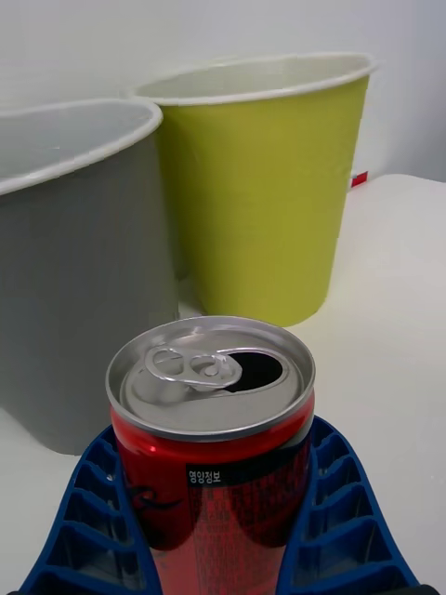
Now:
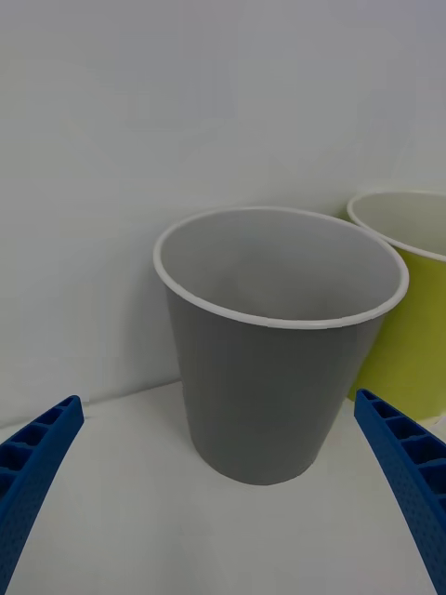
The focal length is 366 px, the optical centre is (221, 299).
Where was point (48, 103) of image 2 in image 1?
out of view
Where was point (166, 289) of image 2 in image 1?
out of view
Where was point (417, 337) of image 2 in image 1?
[244, 217]
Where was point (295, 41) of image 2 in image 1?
out of view
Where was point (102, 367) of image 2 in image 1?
out of view
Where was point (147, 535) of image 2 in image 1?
out of view
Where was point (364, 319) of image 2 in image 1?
[50, 170]
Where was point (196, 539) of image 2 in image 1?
[23, 543]
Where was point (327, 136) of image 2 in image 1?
out of view
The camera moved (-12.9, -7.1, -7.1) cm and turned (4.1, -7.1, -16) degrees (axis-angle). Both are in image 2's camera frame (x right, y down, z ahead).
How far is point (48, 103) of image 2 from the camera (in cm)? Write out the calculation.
Match in image 1: out of view, so can't triangulate
Estimated depth ≈ 28.1 cm
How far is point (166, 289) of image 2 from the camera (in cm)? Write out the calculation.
Match in image 1: out of view, so can't triangulate
Estimated depth ≈ 27.8 cm
